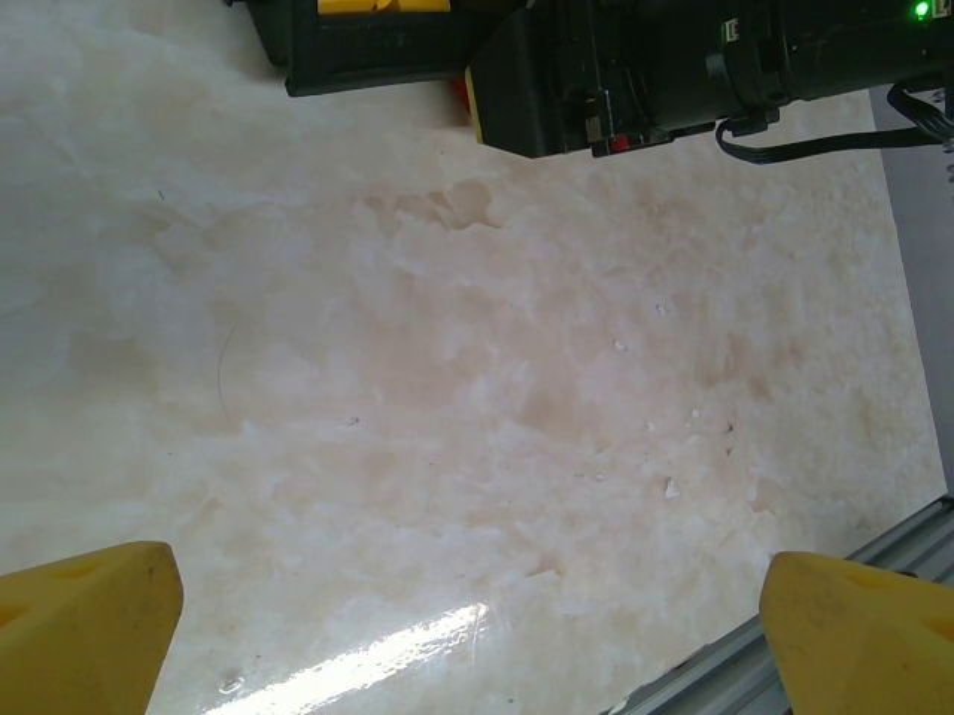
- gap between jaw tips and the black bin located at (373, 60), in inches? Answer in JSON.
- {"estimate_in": 8.5}
